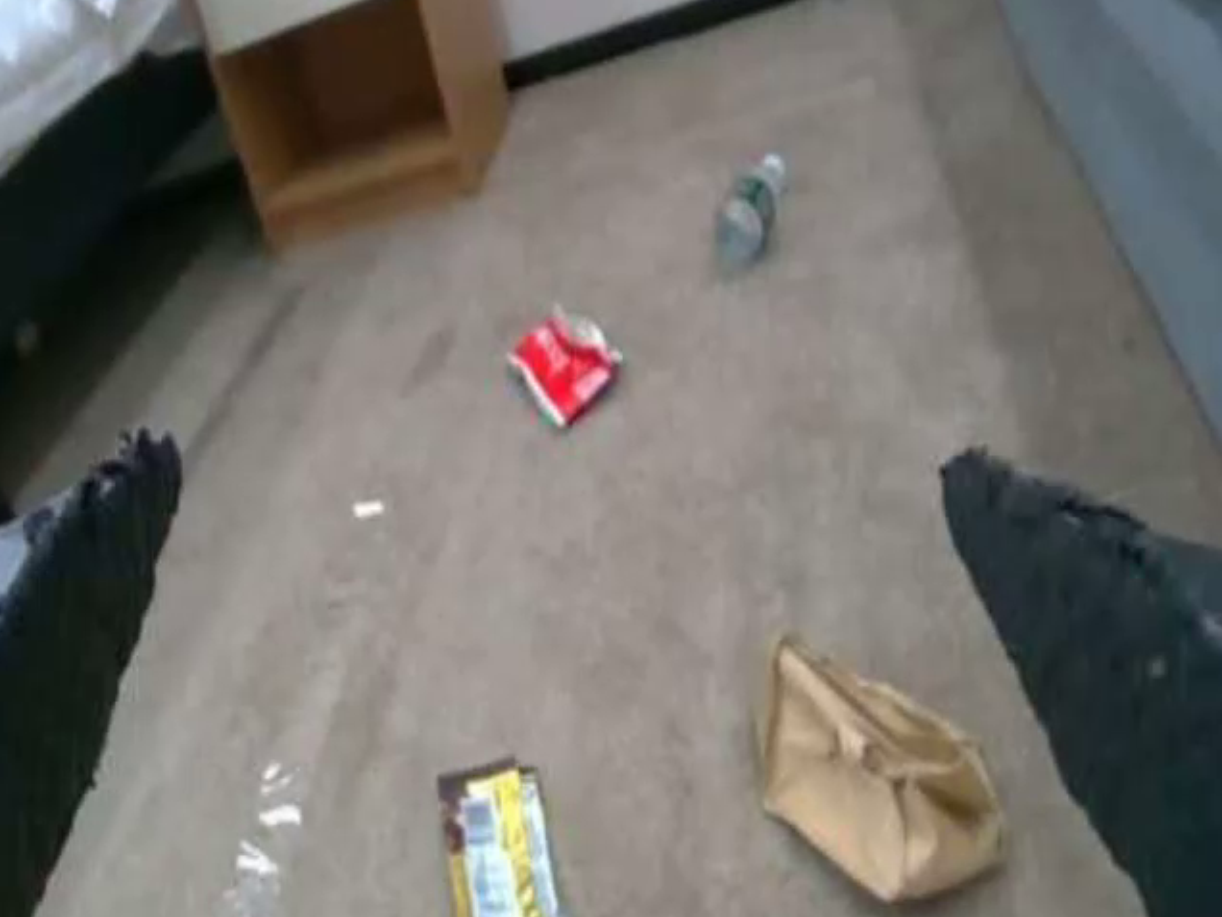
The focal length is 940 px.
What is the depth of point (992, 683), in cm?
64.5
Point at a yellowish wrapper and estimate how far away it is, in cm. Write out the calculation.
Pixel: (519, 894)
Endpoints: (456, 916), (555, 880)
Apparent size = sqrt((555 - 456)**2 + (916 - 880)**2) = 105 px
Actual size ~ 7.1 cm
Depth = focal length * actual size / apparent size = 940 * 7.1 / 105 = 63.6 cm
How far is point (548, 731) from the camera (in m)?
0.75
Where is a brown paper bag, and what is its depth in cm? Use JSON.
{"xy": [880, 771], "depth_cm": 56.2}
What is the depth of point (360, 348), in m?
1.33
